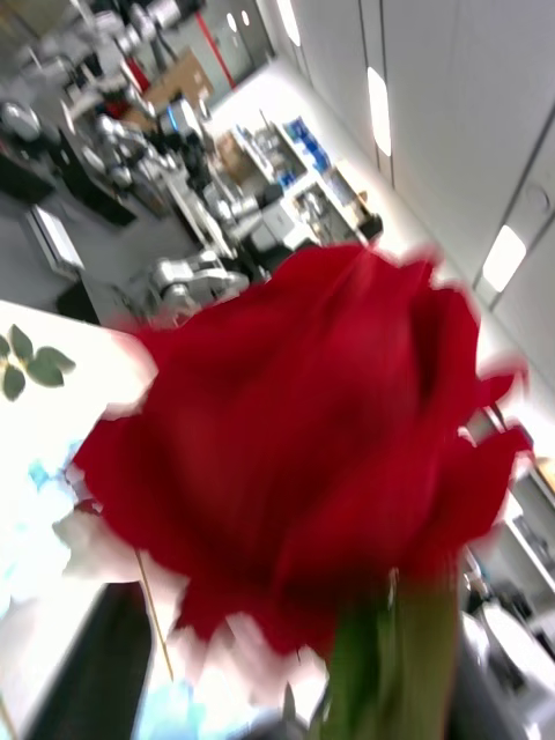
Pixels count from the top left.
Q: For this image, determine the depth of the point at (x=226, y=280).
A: 2.2 m
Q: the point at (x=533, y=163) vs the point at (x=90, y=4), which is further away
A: The point at (x=533, y=163)
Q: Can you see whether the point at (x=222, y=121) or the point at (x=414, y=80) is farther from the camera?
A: The point at (x=222, y=121)
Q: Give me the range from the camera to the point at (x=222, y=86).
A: 6.3 m
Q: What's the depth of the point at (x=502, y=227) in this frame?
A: 3.9 m
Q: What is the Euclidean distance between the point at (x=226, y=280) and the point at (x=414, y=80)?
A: 3.0 m
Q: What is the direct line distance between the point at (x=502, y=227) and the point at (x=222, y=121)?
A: 4.3 m
